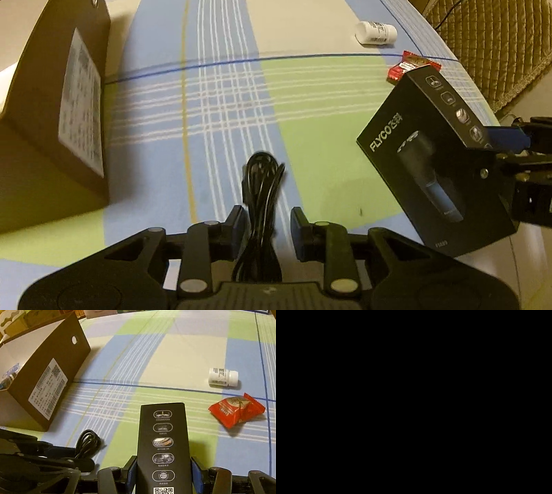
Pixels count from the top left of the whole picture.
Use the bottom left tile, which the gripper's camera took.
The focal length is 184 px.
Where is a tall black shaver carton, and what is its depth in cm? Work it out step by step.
Position in the image: (162, 443)
Edges: (137, 456), (189, 456)
Span in the image = 189 - 137 = 52 px
Physical span ≈ 3.8 cm
Depth = focal length × physical span / span in the image = 184 × 3.8 / 52 = 13.4 cm
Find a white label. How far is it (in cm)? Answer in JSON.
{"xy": [40, 384], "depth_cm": 26.3}
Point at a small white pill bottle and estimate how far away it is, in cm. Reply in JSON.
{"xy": [223, 378], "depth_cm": 26.9}
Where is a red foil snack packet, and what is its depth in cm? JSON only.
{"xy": [236, 411], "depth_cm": 22.5}
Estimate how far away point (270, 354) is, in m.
0.321
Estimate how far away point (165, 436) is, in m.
0.142
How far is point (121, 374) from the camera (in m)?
0.343
